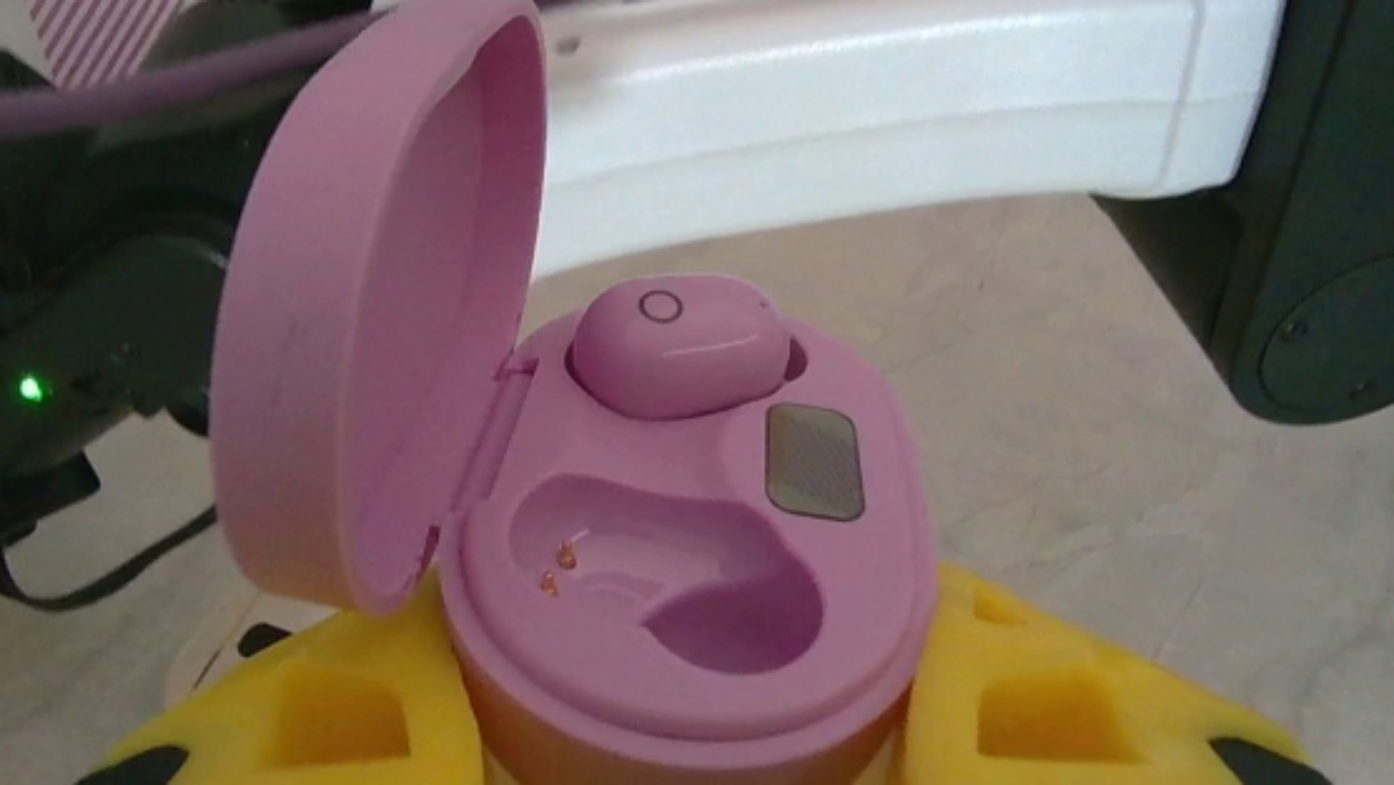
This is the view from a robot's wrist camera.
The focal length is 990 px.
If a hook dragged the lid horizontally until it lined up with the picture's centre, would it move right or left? Right.
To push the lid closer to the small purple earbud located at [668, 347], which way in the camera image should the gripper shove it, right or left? Right.
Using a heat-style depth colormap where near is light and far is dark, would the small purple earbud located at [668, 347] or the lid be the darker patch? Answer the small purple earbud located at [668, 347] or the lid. The small purple earbud.
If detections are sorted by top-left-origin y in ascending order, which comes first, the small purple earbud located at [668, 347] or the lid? The lid.
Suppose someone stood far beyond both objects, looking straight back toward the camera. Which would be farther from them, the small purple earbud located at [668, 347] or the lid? The lid.
